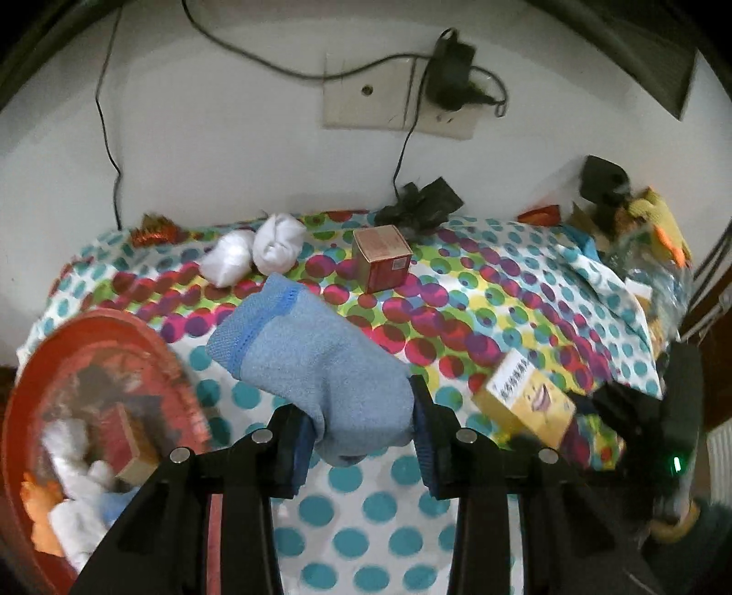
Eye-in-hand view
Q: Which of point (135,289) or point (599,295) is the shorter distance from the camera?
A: point (135,289)
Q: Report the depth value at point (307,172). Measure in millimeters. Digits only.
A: 287
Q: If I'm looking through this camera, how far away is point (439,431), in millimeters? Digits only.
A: 81
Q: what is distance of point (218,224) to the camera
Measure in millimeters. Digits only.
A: 316
